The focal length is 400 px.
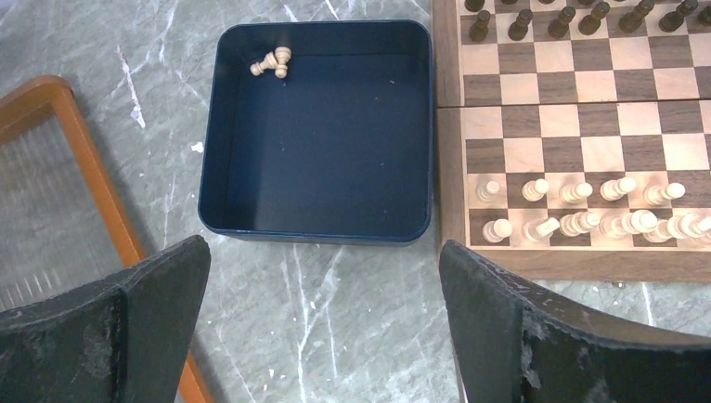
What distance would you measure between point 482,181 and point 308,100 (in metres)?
0.178

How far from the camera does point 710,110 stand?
328mm

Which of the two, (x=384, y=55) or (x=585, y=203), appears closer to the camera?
(x=585, y=203)

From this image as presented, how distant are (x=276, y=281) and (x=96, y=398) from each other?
282 millimetres

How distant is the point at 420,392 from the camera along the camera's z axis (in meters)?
0.332

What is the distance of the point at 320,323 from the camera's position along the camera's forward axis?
1.145 ft

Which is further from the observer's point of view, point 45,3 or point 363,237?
point 45,3

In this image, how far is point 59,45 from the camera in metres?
0.427

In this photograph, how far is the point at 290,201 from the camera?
1.211ft

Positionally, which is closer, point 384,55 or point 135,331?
point 135,331

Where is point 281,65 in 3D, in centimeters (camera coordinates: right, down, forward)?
(-7.1, -13.0, 37.9)

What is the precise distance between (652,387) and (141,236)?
407 millimetres

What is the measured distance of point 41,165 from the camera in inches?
15.60

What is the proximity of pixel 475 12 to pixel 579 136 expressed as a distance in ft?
0.468

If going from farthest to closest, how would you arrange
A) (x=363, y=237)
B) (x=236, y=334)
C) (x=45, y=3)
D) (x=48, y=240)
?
(x=45, y=3)
(x=48, y=240)
(x=236, y=334)
(x=363, y=237)

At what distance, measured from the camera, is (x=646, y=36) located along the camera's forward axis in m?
0.344

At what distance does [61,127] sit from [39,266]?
143 mm

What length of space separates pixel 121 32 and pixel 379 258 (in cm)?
36.9

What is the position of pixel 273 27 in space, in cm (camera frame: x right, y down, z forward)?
(-7.2, -15.2, 34.4)

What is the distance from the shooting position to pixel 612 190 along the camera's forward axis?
0.314 metres

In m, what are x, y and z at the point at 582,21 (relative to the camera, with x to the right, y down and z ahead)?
(0.193, -0.153, 0.344)

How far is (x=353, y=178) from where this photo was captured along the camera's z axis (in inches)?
14.46

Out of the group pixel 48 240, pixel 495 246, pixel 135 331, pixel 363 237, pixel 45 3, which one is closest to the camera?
pixel 135 331
